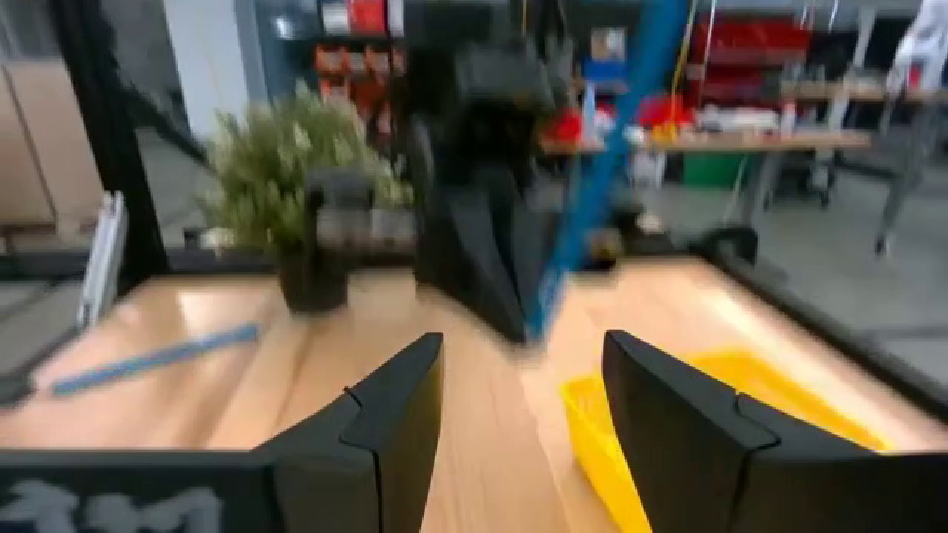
- Which of the gripper's sides, left or right, faces away from the plant from the wrist camera's view?
- right
- After spinning the image half a turn, is the plant on the right-hand side?
- yes
